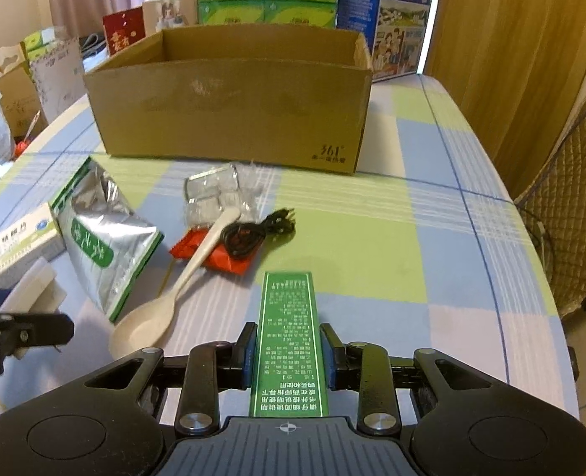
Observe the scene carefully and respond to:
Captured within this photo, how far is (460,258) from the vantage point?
283 mm

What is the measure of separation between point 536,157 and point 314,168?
0.851 metres

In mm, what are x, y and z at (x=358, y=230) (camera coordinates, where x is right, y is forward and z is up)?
(64, 302, 8)

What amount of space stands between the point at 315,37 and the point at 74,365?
515mm

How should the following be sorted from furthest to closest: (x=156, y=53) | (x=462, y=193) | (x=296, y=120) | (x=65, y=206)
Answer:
(x=156, y=53) > (x=462, y=193) > (x=296, y=120) > (x=65, y=206)

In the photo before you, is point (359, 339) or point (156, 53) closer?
point (359, 339)

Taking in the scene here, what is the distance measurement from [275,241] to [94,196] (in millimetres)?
197

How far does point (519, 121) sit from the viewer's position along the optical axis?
68.0 cm

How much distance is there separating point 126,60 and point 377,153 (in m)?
0.382

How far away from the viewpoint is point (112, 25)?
48.5 cm

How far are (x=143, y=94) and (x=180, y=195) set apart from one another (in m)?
0.130

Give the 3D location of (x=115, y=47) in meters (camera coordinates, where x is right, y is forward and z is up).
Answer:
(-0.398, 0.531, 0.442)

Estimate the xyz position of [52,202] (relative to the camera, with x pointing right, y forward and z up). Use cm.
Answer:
(-31.2, 31.7, 5.1)

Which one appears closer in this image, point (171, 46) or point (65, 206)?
point (65, 206)

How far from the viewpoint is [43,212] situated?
0.265m

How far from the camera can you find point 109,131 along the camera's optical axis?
1.136 feet

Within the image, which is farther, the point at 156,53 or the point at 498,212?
the point at 156,53

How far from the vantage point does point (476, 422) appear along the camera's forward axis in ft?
0.159

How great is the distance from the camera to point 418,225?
0.311m

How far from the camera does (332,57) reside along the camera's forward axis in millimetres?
435

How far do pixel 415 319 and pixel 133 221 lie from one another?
0.247m

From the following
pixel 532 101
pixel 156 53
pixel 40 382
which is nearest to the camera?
pixel 40 382

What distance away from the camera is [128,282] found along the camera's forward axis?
21.6cm
